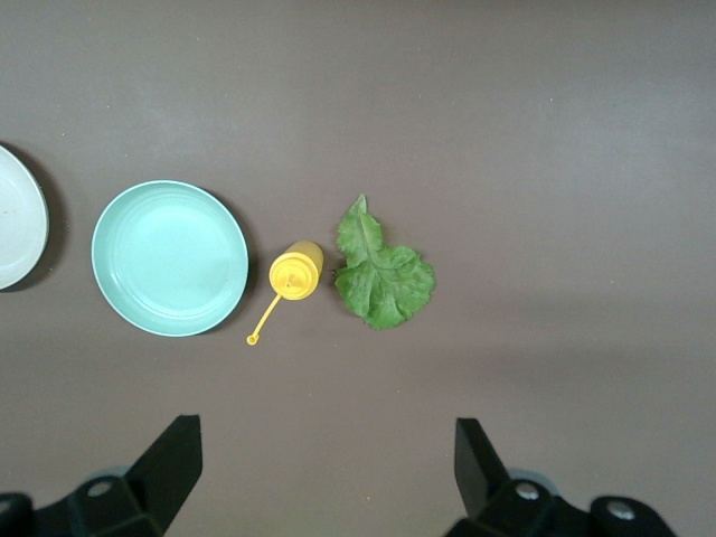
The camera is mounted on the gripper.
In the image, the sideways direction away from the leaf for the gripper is left.
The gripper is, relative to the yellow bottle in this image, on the right.
